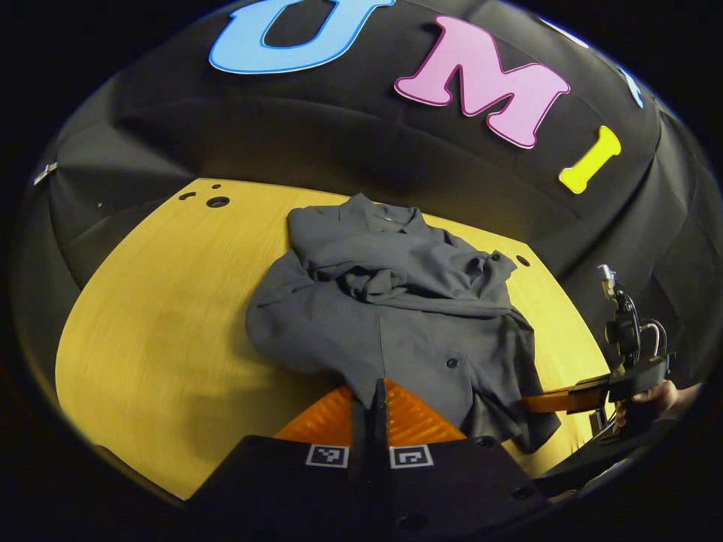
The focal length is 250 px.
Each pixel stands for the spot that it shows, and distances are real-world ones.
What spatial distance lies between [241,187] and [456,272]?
532mm

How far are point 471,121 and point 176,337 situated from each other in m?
0.650

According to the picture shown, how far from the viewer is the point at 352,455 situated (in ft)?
0.198

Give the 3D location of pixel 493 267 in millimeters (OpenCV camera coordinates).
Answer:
(239, -9, 391)

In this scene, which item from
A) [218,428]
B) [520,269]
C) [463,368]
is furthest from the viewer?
[520,269]

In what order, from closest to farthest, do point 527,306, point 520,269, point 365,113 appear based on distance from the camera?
point 365,113 → point 527,306 → point 520,269

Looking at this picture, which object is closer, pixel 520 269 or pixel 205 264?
pixel 205 264

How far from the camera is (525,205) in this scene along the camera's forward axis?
22.17 inches

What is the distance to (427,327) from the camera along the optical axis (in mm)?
290

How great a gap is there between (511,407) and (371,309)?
0.762 feet

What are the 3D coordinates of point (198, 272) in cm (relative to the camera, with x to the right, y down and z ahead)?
(-24.7, 0.0, 30.5)

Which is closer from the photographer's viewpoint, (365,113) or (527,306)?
(365,113)

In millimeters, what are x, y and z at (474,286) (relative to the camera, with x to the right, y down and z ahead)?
(191, 29, 378)

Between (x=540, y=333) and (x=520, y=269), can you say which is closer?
(x=540, y=333)

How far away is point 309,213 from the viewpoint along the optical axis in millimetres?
443

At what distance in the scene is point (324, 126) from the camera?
0.402m

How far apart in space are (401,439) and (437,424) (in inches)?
0.78

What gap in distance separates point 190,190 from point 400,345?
0.614m

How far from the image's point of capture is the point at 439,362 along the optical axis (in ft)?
0.820

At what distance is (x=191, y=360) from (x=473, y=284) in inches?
16.91

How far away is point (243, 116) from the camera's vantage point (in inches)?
13.83

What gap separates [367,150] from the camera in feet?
1.510

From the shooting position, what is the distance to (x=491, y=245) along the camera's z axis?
0.624 meters
